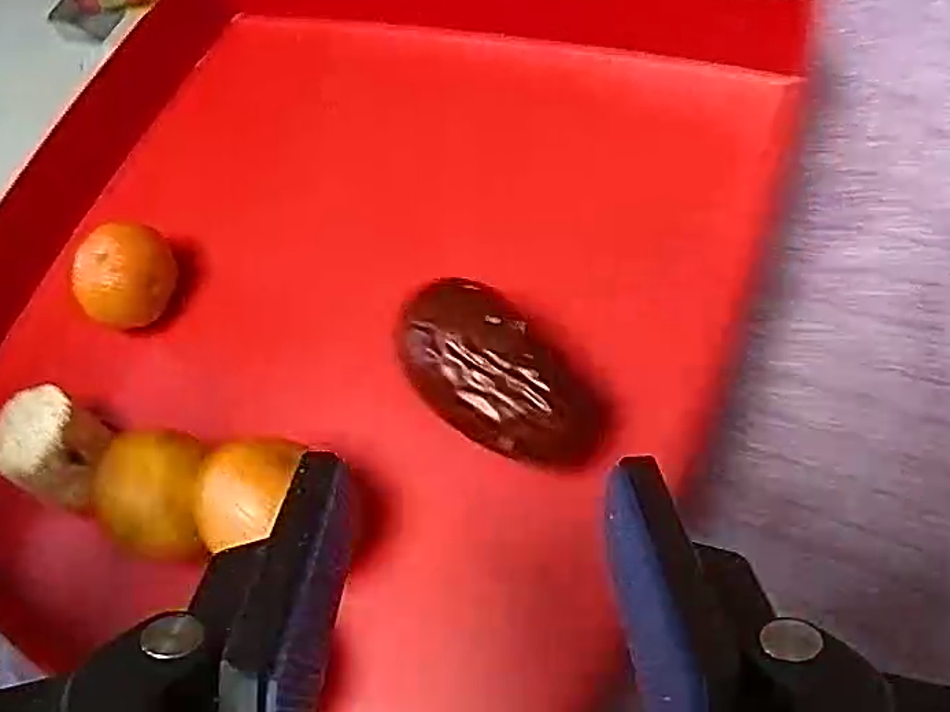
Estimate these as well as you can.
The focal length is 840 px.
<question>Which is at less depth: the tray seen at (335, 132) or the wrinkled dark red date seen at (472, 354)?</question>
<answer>The wrinkled dark red date, it seems.</answer>
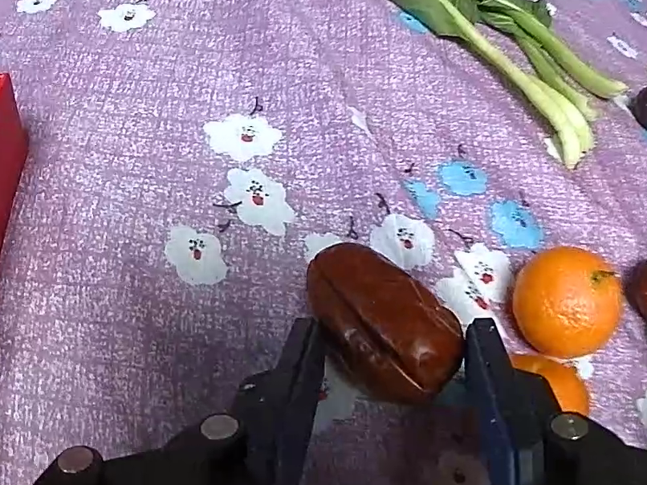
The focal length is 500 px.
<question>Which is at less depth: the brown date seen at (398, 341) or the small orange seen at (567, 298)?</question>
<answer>The brown date, it seems.</answer>
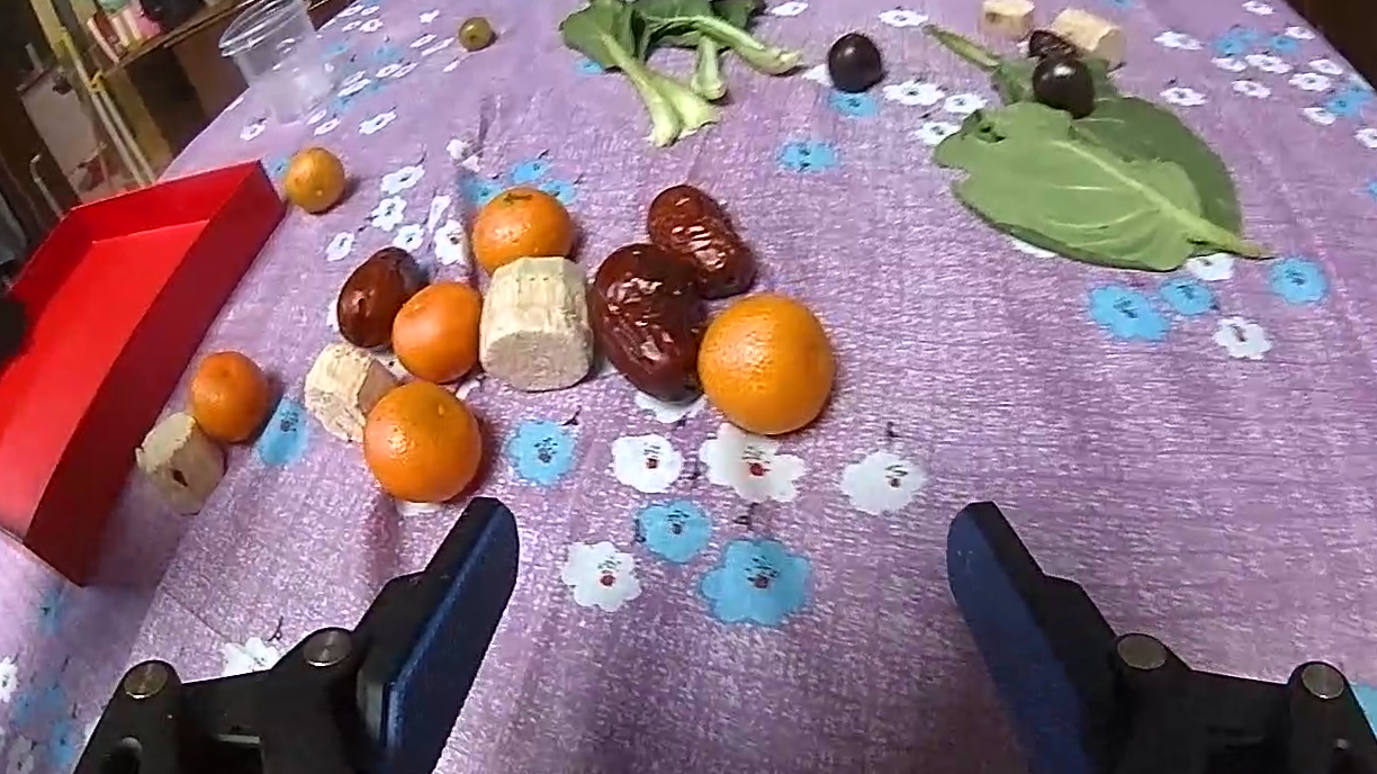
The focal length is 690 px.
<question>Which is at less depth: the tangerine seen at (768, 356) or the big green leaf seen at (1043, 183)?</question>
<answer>The tangerine, it seems.</answer>
